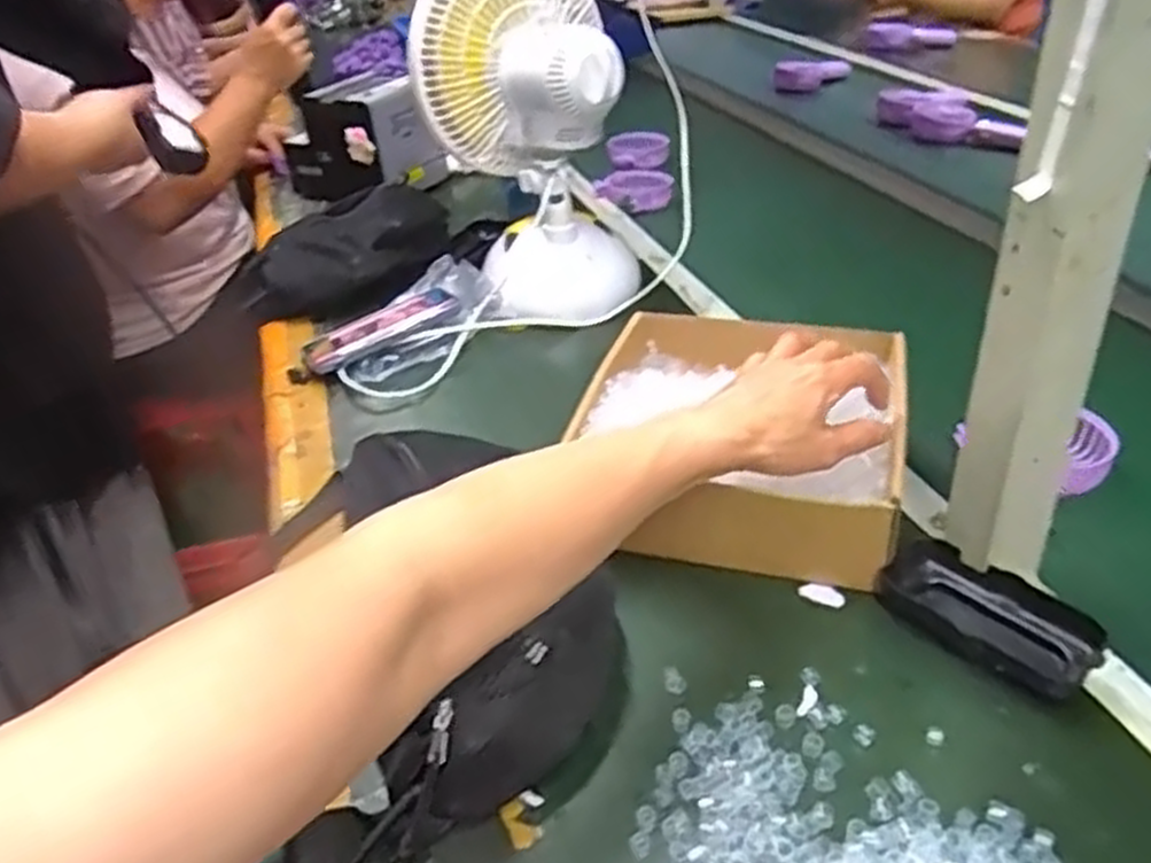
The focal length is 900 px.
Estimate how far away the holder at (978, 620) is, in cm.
50.3
